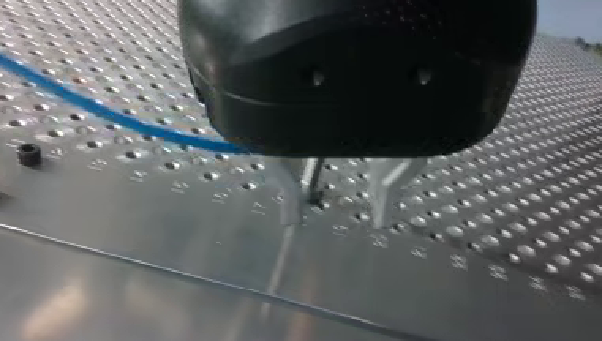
- In this image, is pixel column 465, row 289 over 50cm away from the camera? (yes/no)
- No.
- In this image, is pixel column 564, row 196 over 10cm away from the camera? (yes/no)
- Yes.
- In this image, is pixel column 345, row 188 over 34cm away from the camera? (yes/no)
- No.
- In this image, is pixel column 190, row 149 over 10cm away from the camera? (yes/no)
- Yes.
- In this image, is pixel column 468, row 218 over 13cm away from the camera? (yes/no)
- Yes.
- In this image, is pixel column 361, row 259 over 12cm away from the camera? (yes/no)
- Yes.
- please estimate depth for pixel column 598, row 22
- Looking through the camera, pixel column 598, row 22 is about 83.6cm away.
